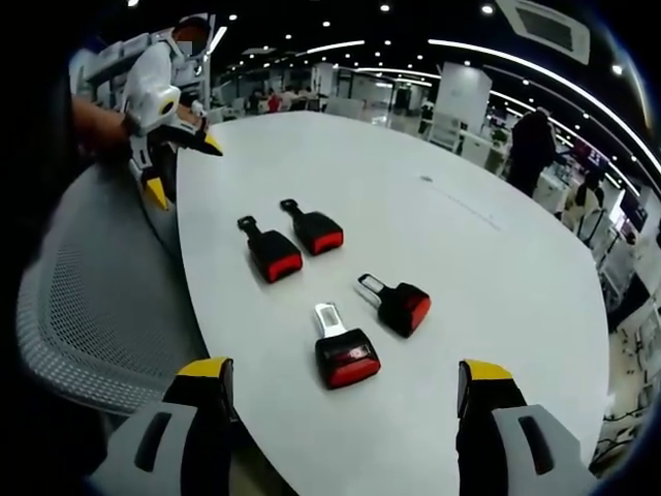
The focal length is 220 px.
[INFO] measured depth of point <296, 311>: 9 in.
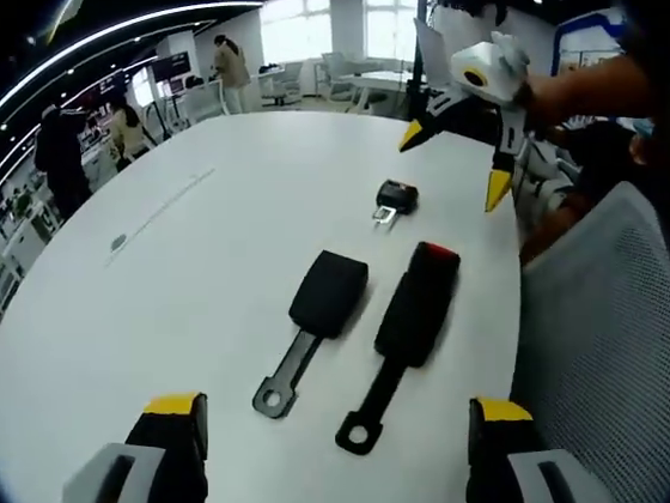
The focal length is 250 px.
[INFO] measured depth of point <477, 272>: 10 in.
